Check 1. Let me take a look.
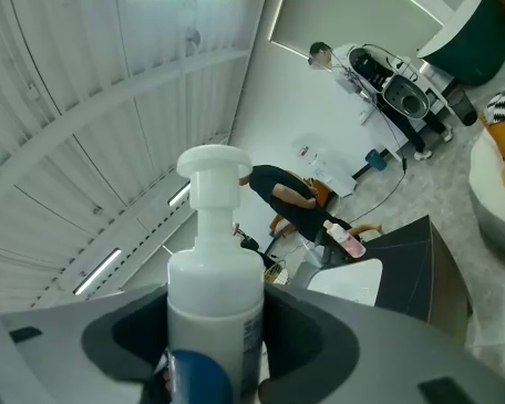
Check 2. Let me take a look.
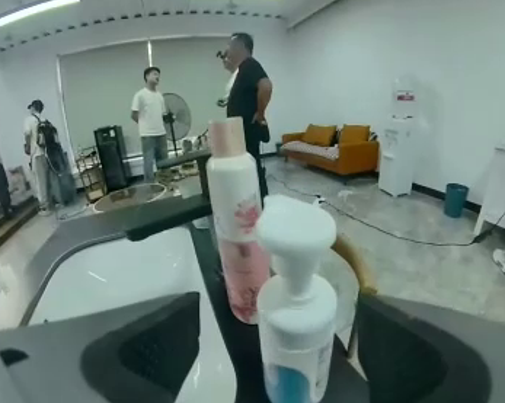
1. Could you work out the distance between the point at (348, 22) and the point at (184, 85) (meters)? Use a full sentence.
A straight line from the point at (348, 22) to the point at (184, 85) would be 2.98 metres long.
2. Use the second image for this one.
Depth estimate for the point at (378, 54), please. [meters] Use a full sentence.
The distance between the lens and the point at (378, 54) is 2.14 metres.
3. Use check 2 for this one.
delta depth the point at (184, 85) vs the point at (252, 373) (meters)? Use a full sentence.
The distance from the camera to the point at (184, 85) exceeds that to the point at (252, 373) by 3.54 metres.
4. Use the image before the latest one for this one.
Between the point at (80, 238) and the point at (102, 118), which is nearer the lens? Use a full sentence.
Out of the point at (102, 118) and the point at (80, 238), closest to the camera is the point at (102, 118).
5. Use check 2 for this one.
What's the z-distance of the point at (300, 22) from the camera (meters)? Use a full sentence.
The point at (300, 22) sits 3.30 metres from the camera.
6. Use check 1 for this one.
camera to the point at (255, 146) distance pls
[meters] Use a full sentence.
The image puts the point at (255, 146) at a depth of 3.72 metres.
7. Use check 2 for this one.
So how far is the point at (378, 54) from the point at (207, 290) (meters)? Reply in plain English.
Straight-line distance, the point at (378, 54) to the point at (207, 290): 3.14 metres.
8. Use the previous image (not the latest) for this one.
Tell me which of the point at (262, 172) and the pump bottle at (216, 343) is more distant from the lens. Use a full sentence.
For the point at (262, 172) versus the pump bottle at (216, 343), the deeper object is the point at (262, 172).
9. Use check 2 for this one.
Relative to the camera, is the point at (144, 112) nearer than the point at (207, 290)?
Nope.
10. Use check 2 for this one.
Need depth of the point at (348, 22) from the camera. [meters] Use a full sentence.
The camera sees the point at (348, 22) at a depth of 2.38 metres.
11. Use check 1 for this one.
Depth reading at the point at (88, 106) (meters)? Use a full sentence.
The distance between the lens and the point at (88, 106) is 0.83 metres.
